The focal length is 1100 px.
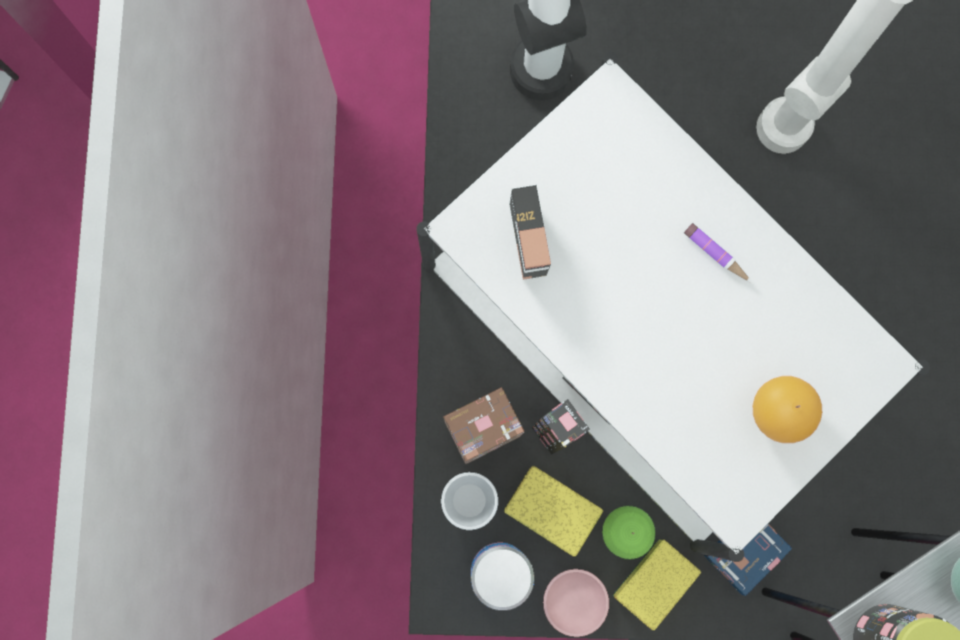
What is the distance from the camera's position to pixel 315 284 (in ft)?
7.218

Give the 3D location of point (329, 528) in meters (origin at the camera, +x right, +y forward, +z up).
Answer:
(-0.317, 2.311, -0.440)

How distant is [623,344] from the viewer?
1.238 meters

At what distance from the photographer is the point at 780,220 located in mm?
1481

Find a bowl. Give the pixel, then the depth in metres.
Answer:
(576,603), 1.393 metres

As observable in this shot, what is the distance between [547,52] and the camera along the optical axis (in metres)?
1.382

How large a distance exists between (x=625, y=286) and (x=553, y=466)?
29.7cm

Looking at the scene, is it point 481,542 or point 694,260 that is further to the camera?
point 481,542

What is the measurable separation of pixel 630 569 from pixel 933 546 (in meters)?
0.393

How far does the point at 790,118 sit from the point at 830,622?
647 millimetres

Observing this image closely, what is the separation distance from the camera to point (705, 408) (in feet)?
4.028

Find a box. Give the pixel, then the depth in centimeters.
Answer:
(529, 232), 118.9 centimeters

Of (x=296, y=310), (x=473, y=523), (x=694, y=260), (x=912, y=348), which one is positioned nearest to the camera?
(x=694, y=260)

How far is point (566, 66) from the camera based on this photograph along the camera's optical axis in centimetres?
147.5

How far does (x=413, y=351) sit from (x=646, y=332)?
1182 millimetres

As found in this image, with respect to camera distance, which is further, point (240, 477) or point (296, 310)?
point (296, 310)

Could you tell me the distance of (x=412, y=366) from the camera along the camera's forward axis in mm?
2368

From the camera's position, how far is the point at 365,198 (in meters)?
2.426

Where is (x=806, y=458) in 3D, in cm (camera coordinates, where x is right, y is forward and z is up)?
(36.3, 122.0, -15.4)
